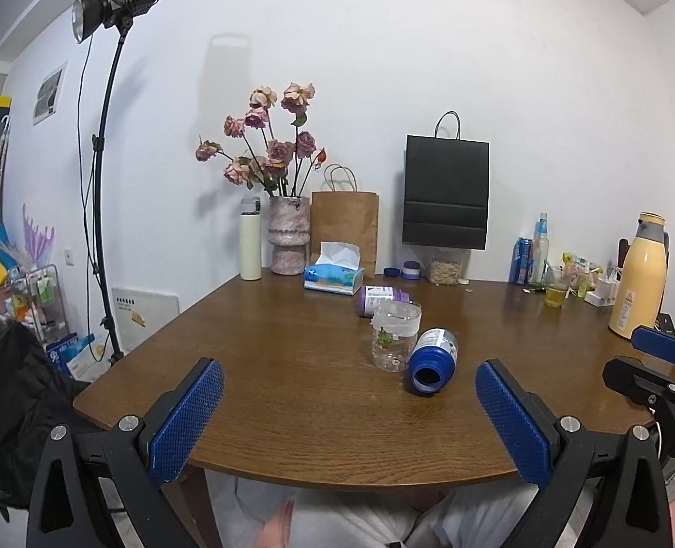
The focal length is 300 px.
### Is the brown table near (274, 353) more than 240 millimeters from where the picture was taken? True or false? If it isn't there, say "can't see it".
true

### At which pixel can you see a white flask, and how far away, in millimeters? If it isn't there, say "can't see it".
(250, 239), 812 millimeters

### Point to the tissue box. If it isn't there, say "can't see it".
(334, 278)

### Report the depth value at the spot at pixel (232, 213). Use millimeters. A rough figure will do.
992 millimeters

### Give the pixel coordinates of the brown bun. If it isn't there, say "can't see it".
can't see it

